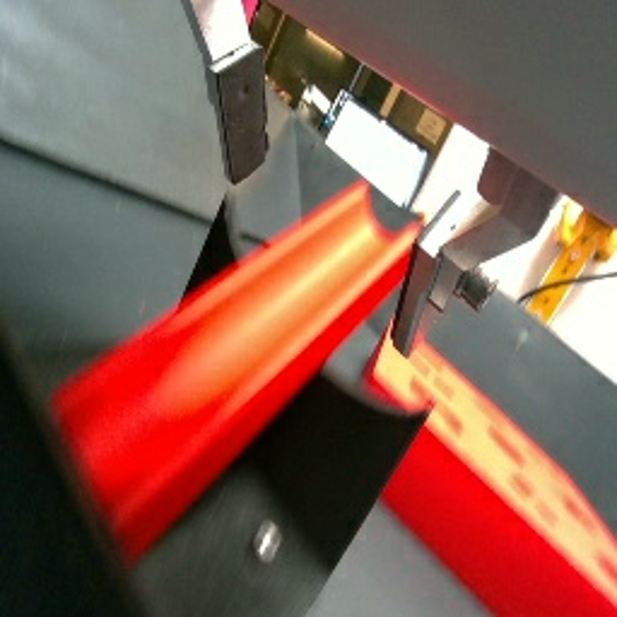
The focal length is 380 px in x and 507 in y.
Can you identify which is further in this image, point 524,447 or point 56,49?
point 524,447

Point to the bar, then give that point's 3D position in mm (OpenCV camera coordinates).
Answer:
(254, 338), at (-17, 8, 139)

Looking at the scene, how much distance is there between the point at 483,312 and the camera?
0.53m

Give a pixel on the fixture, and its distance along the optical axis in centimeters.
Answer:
[314,495], 15.6 centimeters

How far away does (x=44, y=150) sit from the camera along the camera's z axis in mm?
273

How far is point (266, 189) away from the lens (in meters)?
0.55

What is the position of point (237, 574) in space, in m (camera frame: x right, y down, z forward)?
(-0.022, 0.069, 0.129)

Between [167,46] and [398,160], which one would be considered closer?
[167,46]

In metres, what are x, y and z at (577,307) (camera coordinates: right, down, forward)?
(0.416, -0.001, 0.562)

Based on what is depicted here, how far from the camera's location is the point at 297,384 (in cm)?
14.6

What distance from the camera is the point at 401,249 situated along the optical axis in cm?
17.1

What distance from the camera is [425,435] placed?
0.22 metres

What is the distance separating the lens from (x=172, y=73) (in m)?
0.41

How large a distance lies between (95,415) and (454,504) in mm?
200

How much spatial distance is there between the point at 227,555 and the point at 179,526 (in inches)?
0.74

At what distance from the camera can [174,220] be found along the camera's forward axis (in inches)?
14.64

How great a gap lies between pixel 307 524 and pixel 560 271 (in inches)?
21.76

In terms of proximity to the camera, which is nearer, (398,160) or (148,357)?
(148,357)

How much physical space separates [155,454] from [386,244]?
0.13 meters
